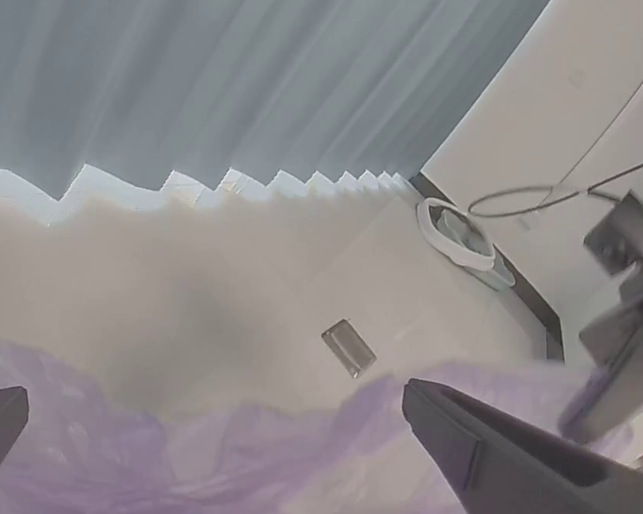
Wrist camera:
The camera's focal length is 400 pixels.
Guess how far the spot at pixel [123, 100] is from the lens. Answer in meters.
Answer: roughly 0.602 m
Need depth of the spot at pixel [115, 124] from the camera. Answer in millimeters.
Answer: roughly 627 mm
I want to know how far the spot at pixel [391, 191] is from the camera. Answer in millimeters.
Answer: roughly 1836 mm
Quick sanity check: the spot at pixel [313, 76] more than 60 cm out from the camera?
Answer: yes
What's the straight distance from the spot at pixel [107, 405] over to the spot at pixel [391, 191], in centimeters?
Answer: roughly 157.2 cm
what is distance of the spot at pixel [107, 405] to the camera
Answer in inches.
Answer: roughly 18.1 in
